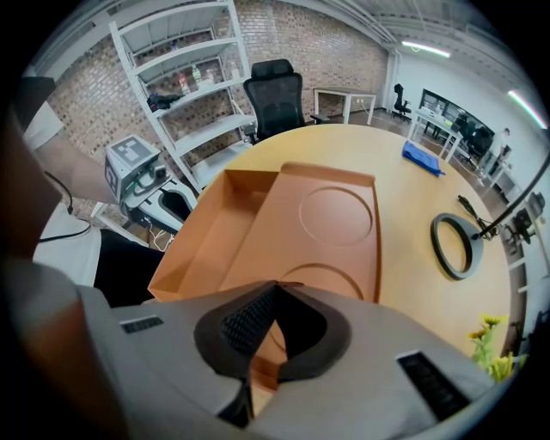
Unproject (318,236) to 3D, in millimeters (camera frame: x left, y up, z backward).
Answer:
(-44, -20, -125)

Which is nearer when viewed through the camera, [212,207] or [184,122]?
[212,207]

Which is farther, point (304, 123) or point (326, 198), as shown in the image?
point (304, 123)

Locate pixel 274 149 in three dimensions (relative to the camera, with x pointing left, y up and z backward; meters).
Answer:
(0.001, 0.204, -0.368)

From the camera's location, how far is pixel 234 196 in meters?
0.273

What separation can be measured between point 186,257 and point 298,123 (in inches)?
51.64

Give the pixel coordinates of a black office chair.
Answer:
(275, 94)

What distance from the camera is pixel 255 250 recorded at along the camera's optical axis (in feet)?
0.413

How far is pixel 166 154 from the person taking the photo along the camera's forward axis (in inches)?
51.69

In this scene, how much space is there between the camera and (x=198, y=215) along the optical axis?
0.206m

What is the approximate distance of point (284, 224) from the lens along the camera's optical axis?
0.135 metres

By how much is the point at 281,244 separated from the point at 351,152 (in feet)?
1.145

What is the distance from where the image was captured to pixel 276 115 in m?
0.985

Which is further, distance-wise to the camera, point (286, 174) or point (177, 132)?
point (177, 132)

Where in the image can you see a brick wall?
(318, 44)

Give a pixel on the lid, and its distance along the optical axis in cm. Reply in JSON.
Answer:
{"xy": [326, 216], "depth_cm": 13.3}

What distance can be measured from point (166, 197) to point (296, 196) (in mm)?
214

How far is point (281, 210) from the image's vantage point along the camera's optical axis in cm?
14.2

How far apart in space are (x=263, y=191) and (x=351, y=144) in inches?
12.58

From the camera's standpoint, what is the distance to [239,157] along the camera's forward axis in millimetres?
375
